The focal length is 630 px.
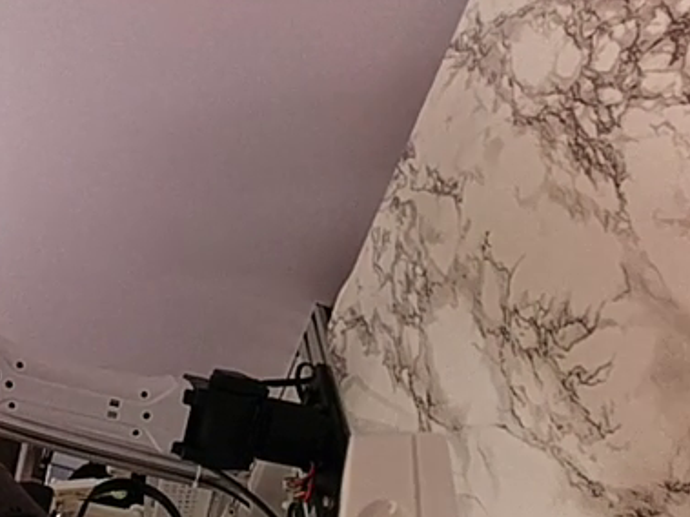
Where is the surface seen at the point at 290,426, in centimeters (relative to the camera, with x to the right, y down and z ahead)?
(-5.1, 15.5, 56.4)

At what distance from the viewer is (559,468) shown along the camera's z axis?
0.918 feet

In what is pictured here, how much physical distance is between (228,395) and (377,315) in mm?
154

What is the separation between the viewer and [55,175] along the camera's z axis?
0.662 metres

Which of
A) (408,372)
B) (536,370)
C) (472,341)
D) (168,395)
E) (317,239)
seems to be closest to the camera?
(536,370)

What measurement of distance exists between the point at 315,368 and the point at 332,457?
12.8 centimetres

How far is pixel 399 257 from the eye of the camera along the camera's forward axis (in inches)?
22.43

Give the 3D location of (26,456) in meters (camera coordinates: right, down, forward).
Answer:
(-0.555, 0.333, 0.955)

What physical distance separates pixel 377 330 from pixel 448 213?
0.135 metres

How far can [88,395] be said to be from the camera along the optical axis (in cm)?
47.7

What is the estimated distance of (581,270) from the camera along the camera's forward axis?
314 mm

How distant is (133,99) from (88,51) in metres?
0.074

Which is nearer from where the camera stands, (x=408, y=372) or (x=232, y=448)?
(x=408, y=372)

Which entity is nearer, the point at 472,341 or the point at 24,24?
the point at 472,341

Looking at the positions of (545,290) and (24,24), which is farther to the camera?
(24,24)

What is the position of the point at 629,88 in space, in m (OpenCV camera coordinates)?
(0.156, -0.096, 0.316)

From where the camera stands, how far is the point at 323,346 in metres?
0.711

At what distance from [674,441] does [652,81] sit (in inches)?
7.37

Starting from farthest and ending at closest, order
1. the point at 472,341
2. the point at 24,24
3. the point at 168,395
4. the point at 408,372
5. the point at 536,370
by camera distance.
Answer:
1. the point at 24,24
2. the point at 168,395
3. the point at 408,372
4. the point at 472,341
5. the point at 536,370

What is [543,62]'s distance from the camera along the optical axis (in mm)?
415

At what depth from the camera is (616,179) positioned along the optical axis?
306 millimetres

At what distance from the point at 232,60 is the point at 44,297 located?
366mm

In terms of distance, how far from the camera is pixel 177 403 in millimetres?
519
